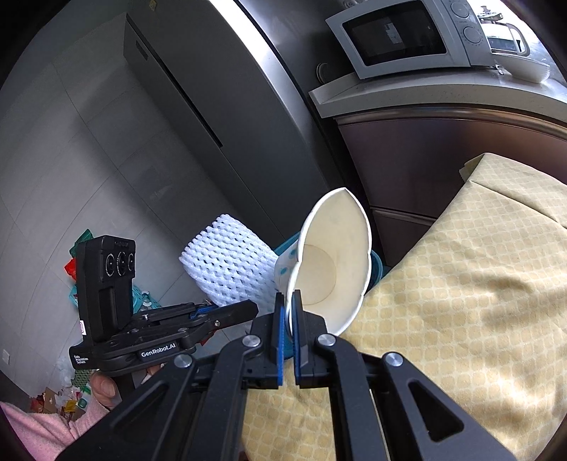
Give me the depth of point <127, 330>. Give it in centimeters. 13.1 cm
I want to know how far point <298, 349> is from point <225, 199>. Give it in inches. 56.0 in
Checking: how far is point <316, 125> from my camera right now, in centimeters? 53.0 cm
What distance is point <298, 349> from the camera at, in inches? 3.0 in
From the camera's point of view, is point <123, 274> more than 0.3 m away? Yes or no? No
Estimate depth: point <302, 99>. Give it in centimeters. 49.7 cm
